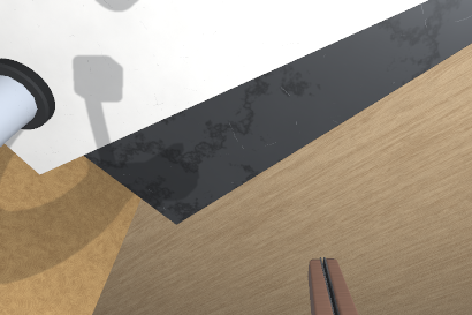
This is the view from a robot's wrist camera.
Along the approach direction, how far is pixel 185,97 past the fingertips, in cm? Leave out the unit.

33.0

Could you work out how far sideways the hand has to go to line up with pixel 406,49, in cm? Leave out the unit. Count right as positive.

16.8

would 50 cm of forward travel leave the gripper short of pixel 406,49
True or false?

false

